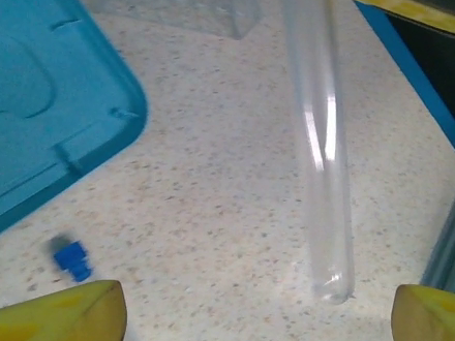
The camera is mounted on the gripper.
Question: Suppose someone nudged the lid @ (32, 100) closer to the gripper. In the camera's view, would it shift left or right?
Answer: right

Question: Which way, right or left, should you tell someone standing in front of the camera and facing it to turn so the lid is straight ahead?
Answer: right

